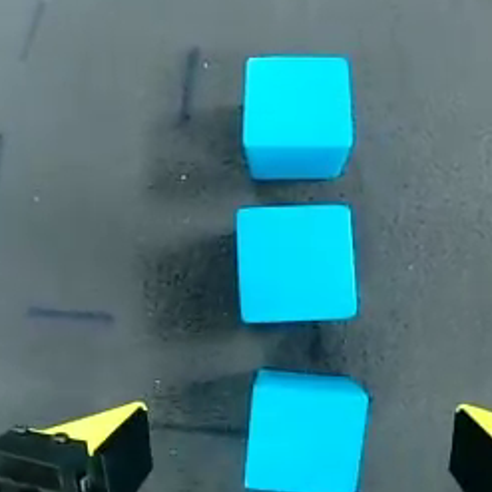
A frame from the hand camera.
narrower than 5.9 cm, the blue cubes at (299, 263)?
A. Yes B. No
A
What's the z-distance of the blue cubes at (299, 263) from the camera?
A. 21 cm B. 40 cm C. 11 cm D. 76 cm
C
